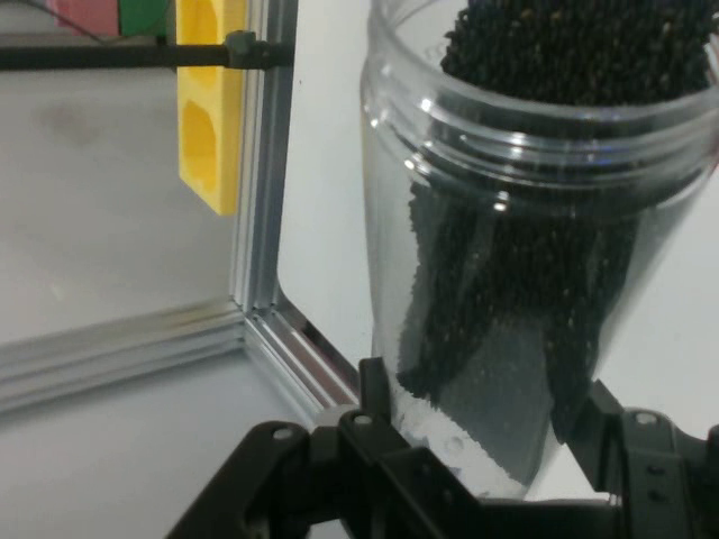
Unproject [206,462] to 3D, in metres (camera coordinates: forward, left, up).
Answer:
(0.814, 0.183, -0.230)

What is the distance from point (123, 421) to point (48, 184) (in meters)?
0.676

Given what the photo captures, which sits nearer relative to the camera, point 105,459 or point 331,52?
point 331,52

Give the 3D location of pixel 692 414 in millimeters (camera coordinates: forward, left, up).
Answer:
(392, -190, -84)

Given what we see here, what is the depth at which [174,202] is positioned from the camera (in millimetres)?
1367

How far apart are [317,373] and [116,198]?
0.672 meters

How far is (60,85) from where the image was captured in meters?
1.780

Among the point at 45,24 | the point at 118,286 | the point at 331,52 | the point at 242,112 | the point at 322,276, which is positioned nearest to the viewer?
the point at 331,52

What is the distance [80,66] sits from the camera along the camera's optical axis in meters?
0.630

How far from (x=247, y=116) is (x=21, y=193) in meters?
0.651

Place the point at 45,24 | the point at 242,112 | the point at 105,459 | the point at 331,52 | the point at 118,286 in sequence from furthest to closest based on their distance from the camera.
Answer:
the point at 45,24, the point at 118,286, the point at 242,112, the point at 105,459, the point at 331,52

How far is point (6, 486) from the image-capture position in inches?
29.34

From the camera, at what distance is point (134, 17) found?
2231 mm

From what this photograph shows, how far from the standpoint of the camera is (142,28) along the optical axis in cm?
226.2

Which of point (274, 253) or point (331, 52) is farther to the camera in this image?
point (274, 253)

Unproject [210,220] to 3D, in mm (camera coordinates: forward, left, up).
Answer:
(1323, 290, 95)

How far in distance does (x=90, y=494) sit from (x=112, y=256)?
1.690 feet

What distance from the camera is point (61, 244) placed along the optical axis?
46.32 inches

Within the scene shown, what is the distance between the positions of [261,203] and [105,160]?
71.5cm

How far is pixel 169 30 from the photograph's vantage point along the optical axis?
2.308m

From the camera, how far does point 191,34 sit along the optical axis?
91.5 centimetres

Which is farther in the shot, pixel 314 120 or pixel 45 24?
pixel 45 24

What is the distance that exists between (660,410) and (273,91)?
598 mm
